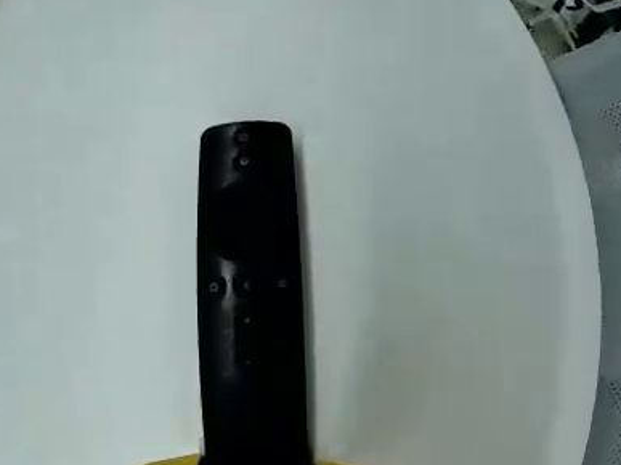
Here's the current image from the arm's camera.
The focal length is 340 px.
Question: between point (198, 303) and point (377, 223) which is further from camera
Answer: point (377, 223)

Question: What's the straight distance from point (28, 274) over to point (198, 303)?
Answer: 3.7in

Question: Relative to the camera, is point (450, 122) farther off than point (28, 274)?
Answer: yes

Question: For this image, determine the depth of point (365, 278).
Answer: 5.1in

Question: Let me know the depth of point (156, 188).
Answer: 5.2in

